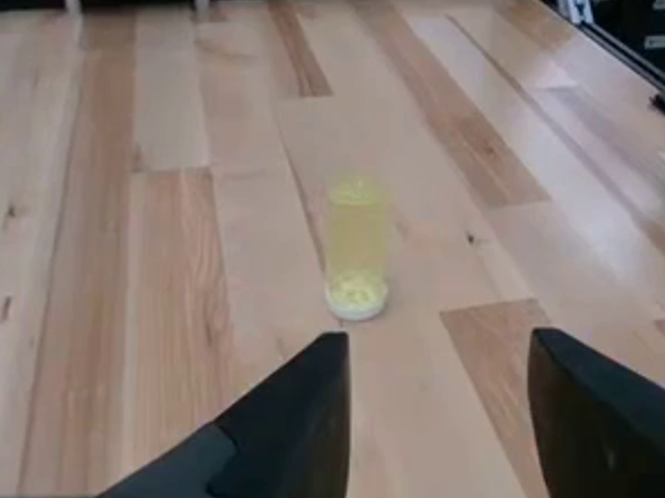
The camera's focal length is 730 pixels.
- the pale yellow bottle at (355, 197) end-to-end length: 6.2 centimetres
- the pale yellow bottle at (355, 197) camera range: 28.3 centimetres
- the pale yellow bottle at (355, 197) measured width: 2.4 centimetres
